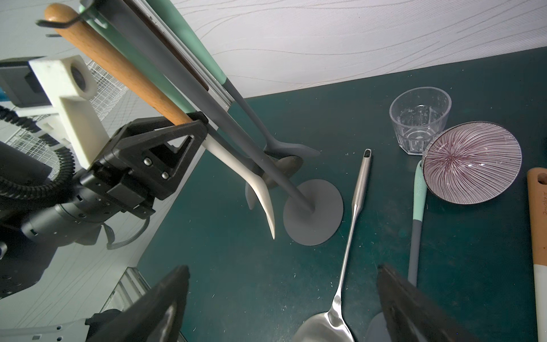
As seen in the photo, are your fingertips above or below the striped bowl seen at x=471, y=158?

Below

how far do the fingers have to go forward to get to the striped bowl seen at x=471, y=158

19.0 cm

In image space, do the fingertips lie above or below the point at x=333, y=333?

Above

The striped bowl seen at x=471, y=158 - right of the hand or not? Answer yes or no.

Yes

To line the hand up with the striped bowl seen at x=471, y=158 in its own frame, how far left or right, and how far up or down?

Right: 27.2 cm, down: 2.5 cm

